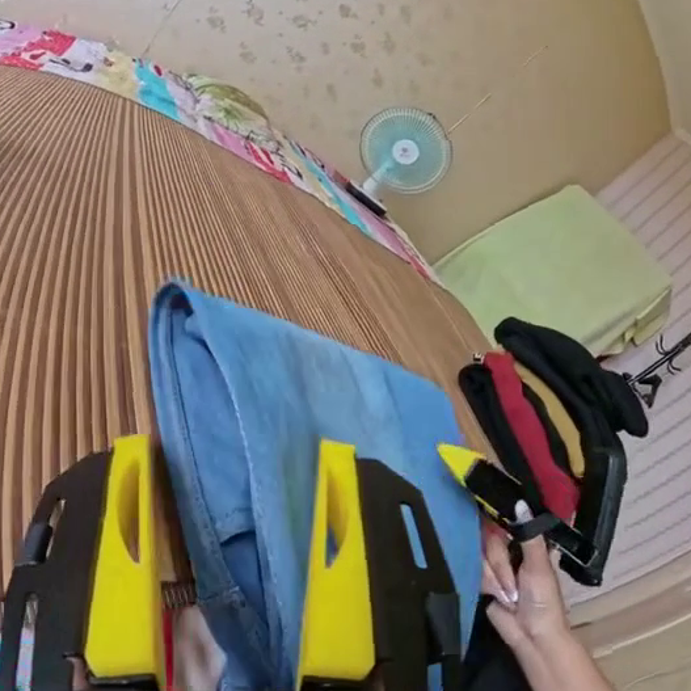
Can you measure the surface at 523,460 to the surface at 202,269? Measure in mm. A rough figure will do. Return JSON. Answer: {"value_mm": 648}
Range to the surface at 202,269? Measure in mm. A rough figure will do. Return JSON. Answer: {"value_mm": 320}
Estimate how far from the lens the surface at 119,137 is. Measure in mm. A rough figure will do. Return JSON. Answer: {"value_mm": 420}
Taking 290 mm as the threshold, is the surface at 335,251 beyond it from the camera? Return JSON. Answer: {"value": true}
